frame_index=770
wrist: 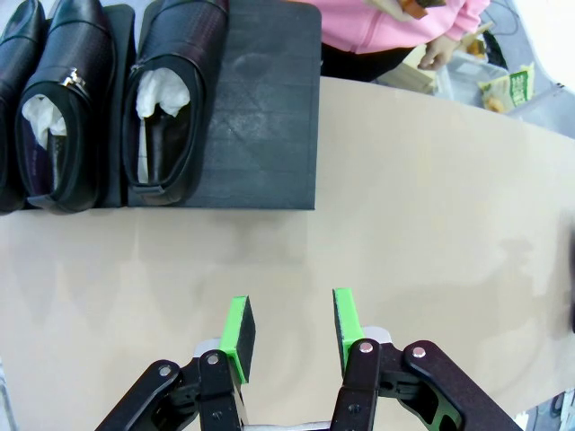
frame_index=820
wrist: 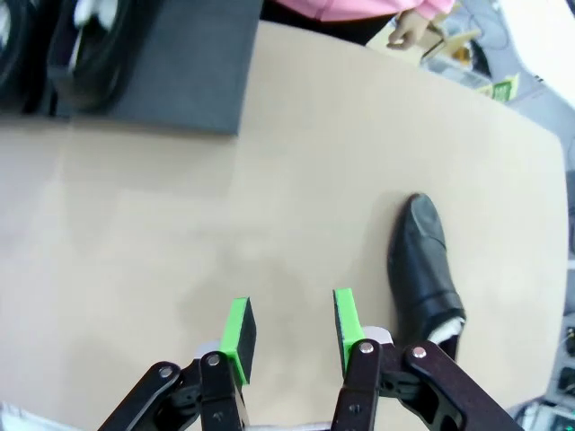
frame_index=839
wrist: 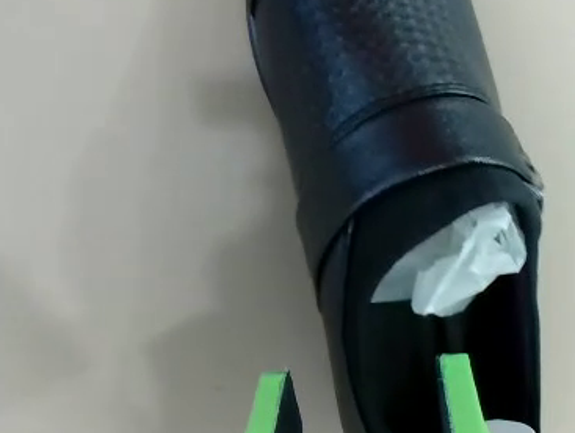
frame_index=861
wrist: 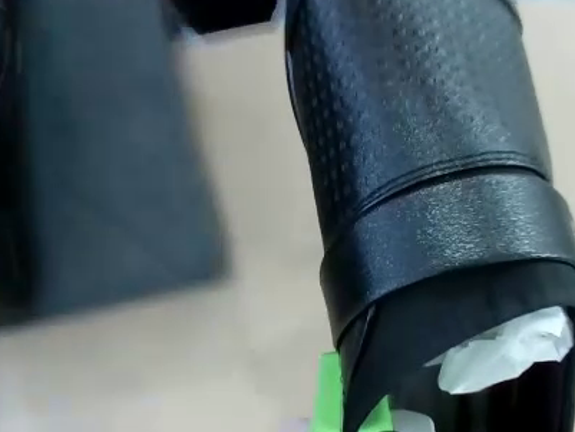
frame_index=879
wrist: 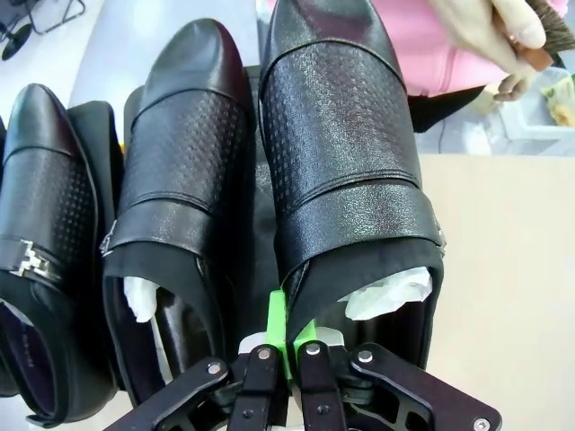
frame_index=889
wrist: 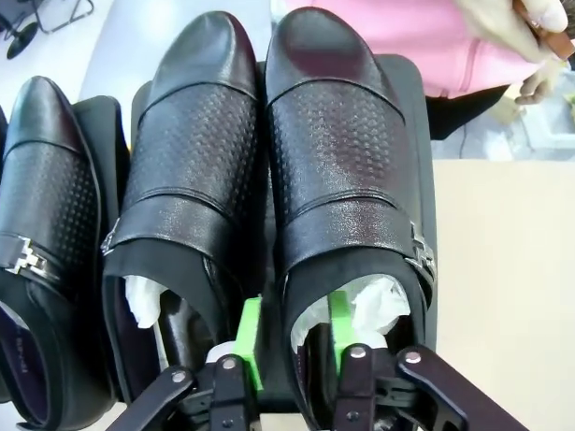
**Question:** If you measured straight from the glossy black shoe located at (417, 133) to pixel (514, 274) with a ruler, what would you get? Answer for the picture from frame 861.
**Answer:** 1.6 inches.

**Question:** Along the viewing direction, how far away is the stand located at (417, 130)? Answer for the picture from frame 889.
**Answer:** 8.4 inches.

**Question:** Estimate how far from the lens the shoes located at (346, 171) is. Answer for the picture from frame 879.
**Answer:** 4.6 inches.

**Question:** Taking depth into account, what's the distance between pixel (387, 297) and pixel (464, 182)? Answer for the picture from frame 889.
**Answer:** 9.5 inches.

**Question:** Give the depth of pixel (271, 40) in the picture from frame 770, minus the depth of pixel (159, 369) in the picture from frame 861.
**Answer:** -2.1 inches.

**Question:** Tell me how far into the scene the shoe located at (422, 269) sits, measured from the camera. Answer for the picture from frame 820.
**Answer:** 14.6 inches.

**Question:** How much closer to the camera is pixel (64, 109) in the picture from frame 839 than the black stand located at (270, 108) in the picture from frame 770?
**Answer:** 5.3 inches.

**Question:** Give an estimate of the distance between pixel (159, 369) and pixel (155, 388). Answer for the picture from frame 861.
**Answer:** 0.6 inches.

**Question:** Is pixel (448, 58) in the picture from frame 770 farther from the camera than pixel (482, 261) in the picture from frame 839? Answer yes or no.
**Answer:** Yes.

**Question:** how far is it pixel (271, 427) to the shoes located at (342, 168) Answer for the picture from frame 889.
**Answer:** 10.3 inches.

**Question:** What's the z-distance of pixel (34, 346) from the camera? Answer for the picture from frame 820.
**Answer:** 11.7 inches.

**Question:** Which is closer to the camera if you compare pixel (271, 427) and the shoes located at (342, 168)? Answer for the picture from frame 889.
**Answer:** The shoes located at (342, 168).

